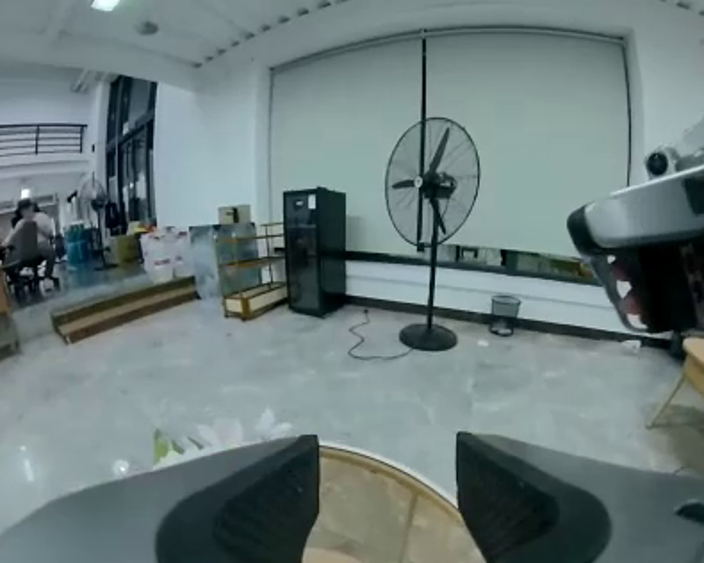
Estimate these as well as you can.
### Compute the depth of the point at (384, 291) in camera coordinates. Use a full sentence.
The depth of the point at (384, 291) is 2525 mm.

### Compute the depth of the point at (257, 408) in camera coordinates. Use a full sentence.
The depth of the point at (257, 408) is 1199 mm.

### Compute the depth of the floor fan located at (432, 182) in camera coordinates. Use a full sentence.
The depth of the floor fan located at (432, 182) is 1598 mm.

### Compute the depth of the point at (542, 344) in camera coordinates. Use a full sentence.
The depth of the point at (542, 344) is 1677 mm.

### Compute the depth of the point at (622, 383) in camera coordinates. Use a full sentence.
The depth of the point at (622, 383) is 1089 mm.

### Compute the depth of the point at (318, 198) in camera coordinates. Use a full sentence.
The depth of the point at (318, 198) is 2129 mm.

